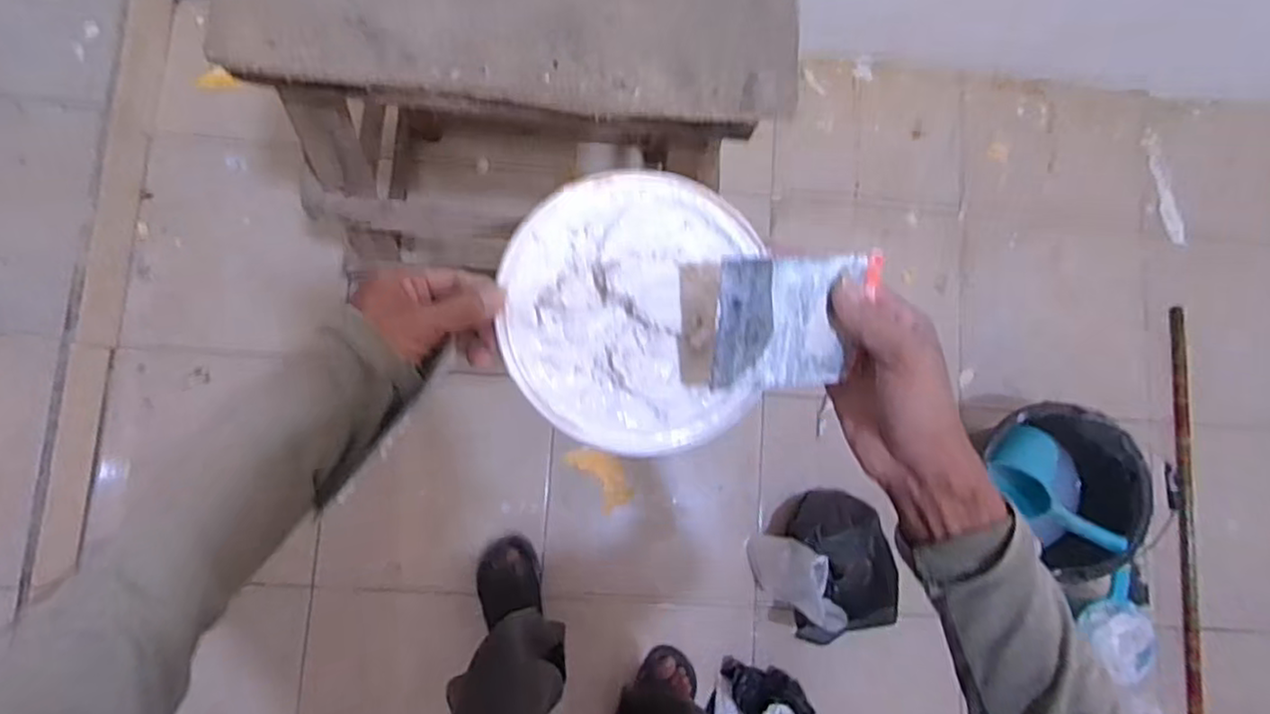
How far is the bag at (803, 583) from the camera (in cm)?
119.3
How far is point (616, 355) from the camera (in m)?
0.417
